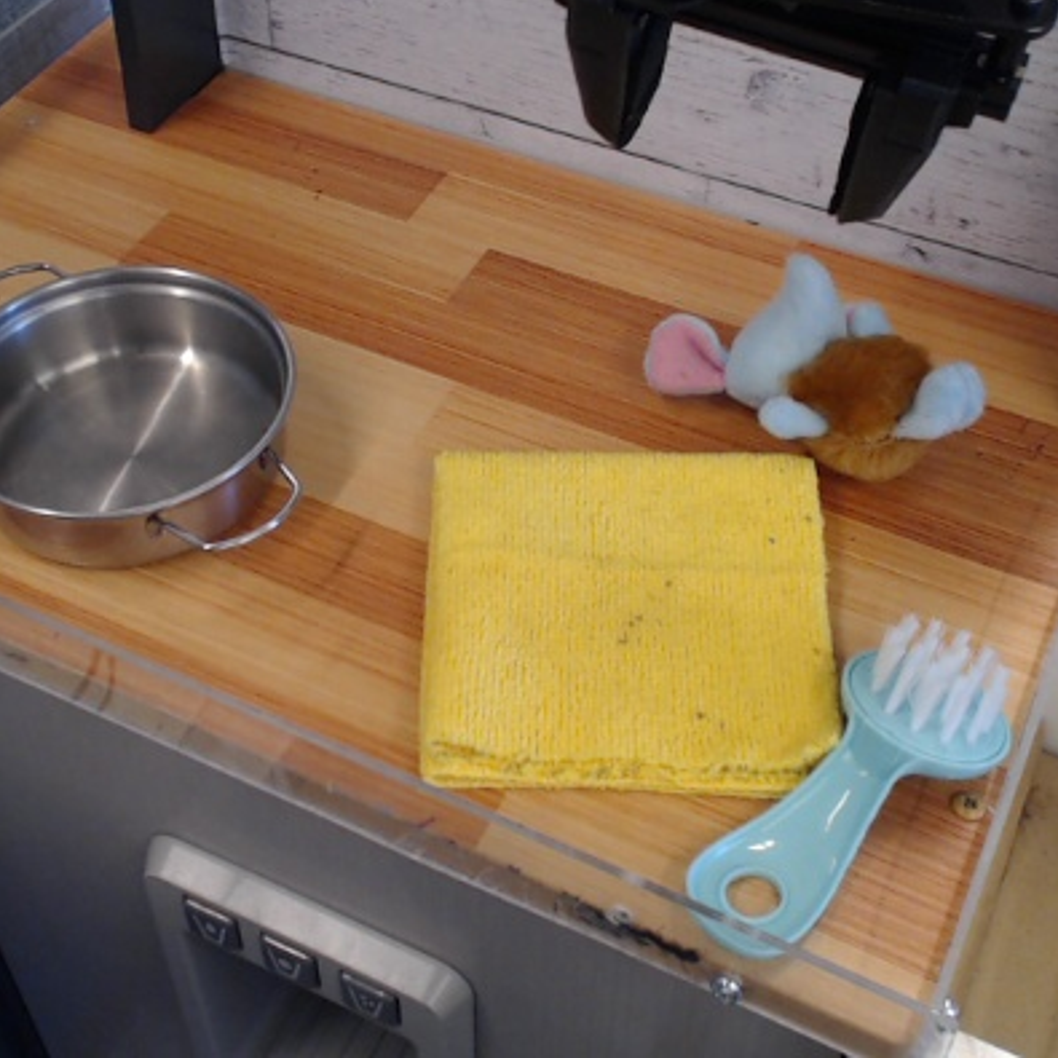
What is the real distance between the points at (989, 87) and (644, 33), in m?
0.072
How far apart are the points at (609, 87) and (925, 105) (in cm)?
6.9
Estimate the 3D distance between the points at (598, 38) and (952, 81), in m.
0.072
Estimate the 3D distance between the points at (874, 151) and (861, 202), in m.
0.020
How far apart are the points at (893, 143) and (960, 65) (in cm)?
2.2
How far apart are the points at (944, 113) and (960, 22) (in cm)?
2.0
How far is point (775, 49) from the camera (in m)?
0.334
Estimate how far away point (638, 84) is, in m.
0.358
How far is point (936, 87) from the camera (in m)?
0.314
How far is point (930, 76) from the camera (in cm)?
31.5
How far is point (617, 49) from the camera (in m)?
0.337
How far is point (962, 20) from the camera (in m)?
0.304
